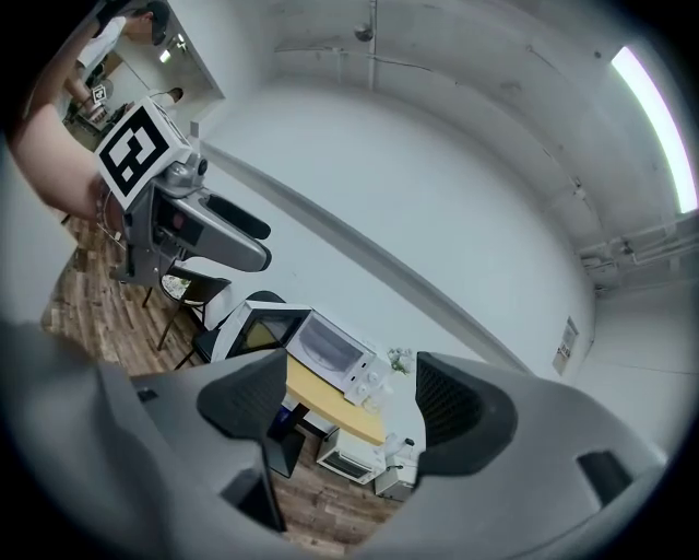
The spot at pixel (443, 167) or the spot at pixel (243, 193), farther from camera? the spot at pixel (243, 193)
please estimate depth for the spot at pixel (338, 269)
A rough figure will do. 1202 mm
Find the distance between the spot at pixel (228, 158) and the camera. A rough figure will do. 1353 mm
Distance of the spot at pixel (393, 326) from the lens? A rough figure will do. 1133 mm
How much distance lies between the spot at pixel (306, 200) and the spot at pixel (393, 326), point to point? A rough figure will do. 1132 mm
Depth of the spot at pixel (306, 200) from the viewer? A rough figure will do. 1164 mm
What's the z-distance of the spot at pixel (220, 307) from the camera? A rough figure will do. 1171 mm
What distance is there between the spot at pixel (443, 167) and the spot at pixel (220, 307)? A rough figure will do. 2240 mm
